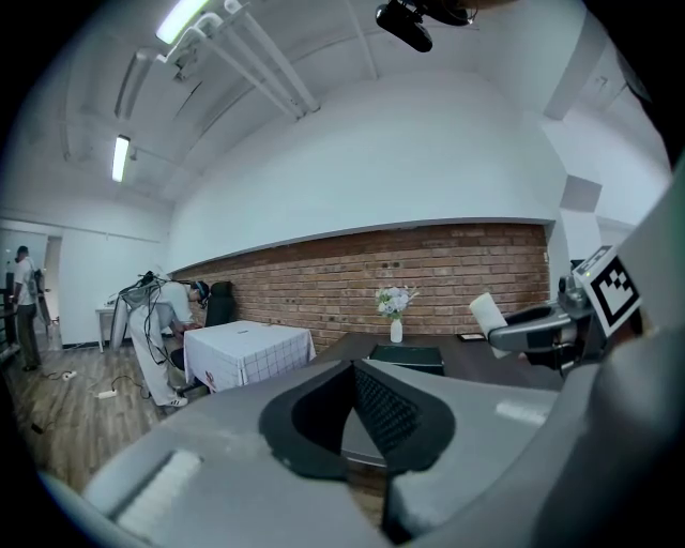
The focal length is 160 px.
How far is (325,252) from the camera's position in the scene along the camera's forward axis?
3.757 ft

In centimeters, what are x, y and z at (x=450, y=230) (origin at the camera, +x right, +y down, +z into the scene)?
(62.7, -27.0, 85.4)

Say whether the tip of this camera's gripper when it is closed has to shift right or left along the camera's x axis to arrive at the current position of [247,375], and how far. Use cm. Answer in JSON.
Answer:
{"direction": "left", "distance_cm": 46.3}

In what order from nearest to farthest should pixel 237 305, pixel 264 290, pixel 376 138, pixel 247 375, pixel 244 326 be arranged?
pixel 247 375 < pixel 376 138 < pixel 244 326 < pixel 264 290 < pixel 237 305

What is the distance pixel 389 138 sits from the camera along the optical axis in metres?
0.865

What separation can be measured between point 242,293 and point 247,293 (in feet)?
0.312

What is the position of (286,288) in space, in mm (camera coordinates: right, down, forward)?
(-479, 106, 1254)

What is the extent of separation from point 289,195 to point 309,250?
1.538ft

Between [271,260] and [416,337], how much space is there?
1263mm

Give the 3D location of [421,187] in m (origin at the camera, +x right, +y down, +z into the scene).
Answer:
(0.423, -0.492, 0.792)

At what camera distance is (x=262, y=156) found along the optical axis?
132.8 centimetres

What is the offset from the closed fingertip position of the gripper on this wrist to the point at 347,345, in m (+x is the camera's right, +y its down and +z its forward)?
(0.001, 0.320, 0.710)

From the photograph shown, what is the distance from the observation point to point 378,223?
87.9cm

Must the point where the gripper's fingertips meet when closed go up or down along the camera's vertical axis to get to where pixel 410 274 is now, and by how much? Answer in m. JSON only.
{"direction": "up", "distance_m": 0.058}

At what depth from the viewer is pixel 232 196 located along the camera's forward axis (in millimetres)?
1451

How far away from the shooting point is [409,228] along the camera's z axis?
37.19 inches

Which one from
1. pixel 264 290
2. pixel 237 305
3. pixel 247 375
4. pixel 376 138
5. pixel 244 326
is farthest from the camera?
pixel 237 305

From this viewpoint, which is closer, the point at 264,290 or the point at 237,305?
the point at 264,290

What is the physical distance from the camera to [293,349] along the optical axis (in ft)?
3.111

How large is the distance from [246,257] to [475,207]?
6.129 ft

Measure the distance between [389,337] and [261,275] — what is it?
1179mm

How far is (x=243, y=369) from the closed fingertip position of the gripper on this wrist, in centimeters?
77.2

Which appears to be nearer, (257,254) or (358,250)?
(358,250)

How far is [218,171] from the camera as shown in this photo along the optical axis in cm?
171.0

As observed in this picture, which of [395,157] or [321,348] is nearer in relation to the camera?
[395,157]

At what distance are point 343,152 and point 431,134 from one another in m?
0.613

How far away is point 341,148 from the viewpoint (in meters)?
0.993
